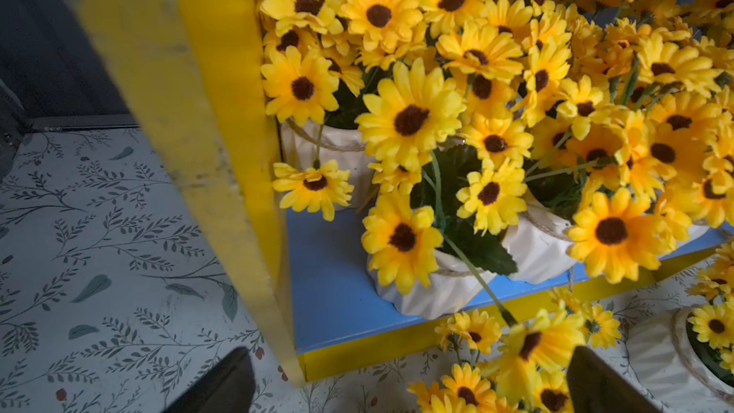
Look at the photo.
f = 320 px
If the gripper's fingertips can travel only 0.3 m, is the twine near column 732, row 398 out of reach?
Yes

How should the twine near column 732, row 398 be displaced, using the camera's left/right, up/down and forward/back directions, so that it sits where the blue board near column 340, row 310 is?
0.365 m left / 0.118 m up / 0.096 m back

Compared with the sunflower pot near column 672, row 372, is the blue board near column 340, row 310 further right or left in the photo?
Left

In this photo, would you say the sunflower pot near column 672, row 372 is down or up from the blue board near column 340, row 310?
Down

